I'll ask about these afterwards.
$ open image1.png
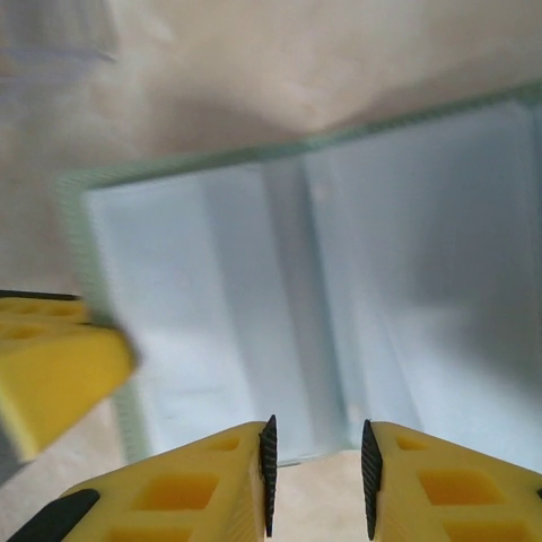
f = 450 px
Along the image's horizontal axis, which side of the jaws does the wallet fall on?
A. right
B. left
A. right
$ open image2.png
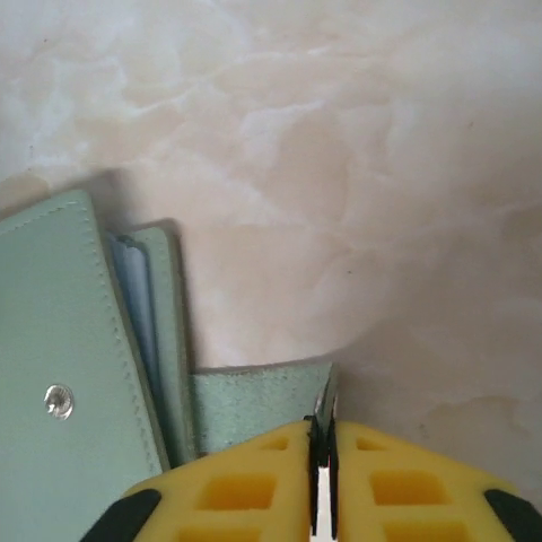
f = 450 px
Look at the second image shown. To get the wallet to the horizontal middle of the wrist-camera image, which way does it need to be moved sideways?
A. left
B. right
B. right
